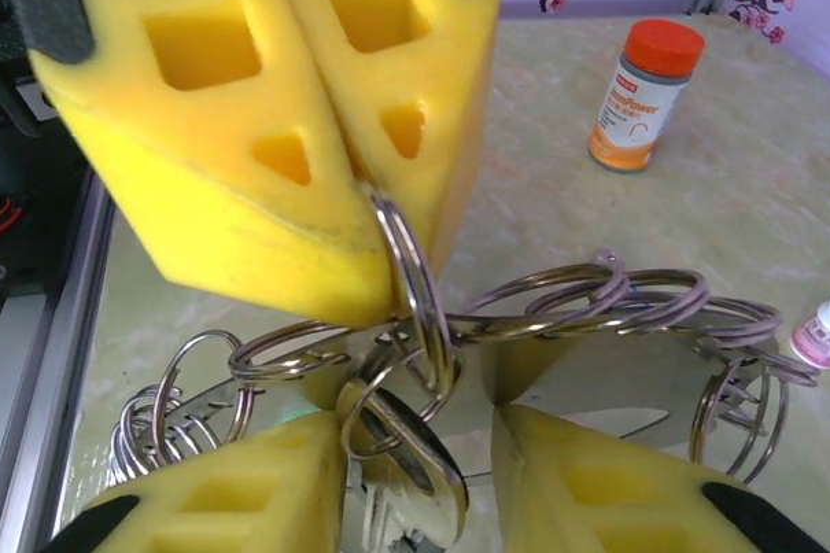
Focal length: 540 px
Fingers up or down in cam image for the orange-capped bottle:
up
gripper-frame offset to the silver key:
left: 0 cm, down: 1 cm, back: 0 cm
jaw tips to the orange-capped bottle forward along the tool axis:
31 cm
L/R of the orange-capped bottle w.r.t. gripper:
right
